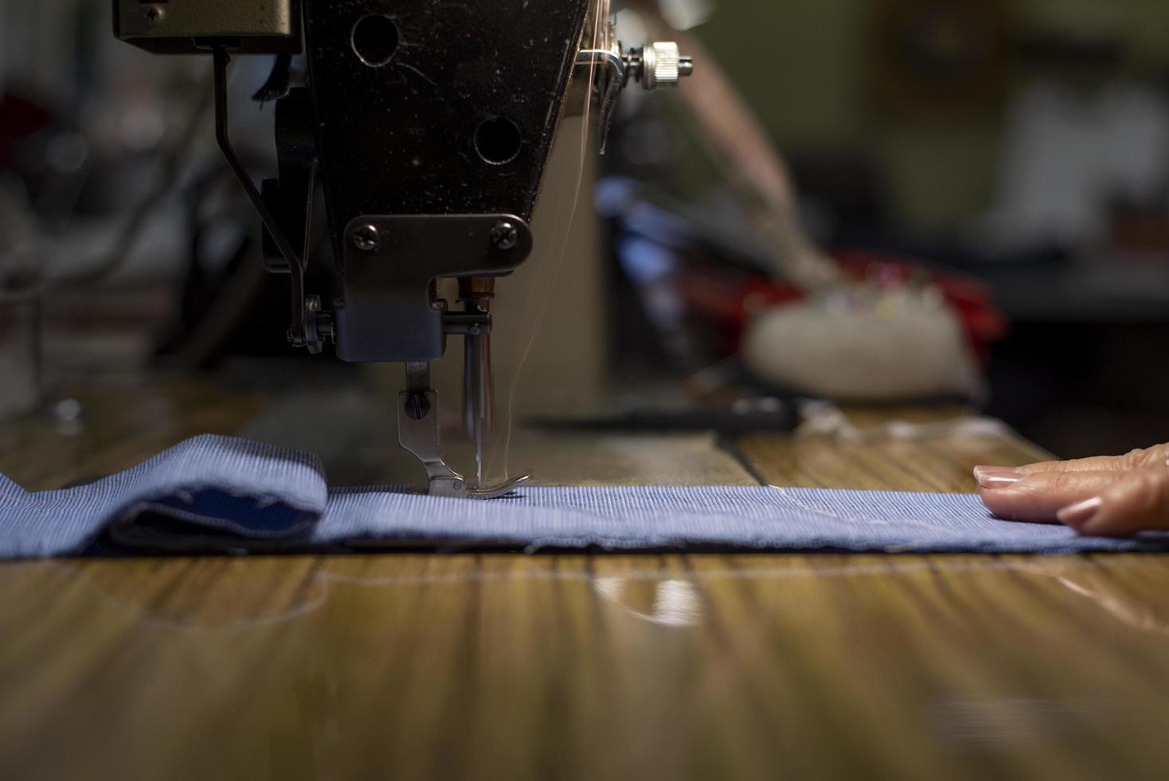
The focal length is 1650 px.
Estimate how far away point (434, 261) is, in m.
0.408
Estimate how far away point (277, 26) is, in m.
0.401
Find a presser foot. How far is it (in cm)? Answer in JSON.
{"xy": [429, 449], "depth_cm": 42.2}
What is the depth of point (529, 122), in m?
0.409
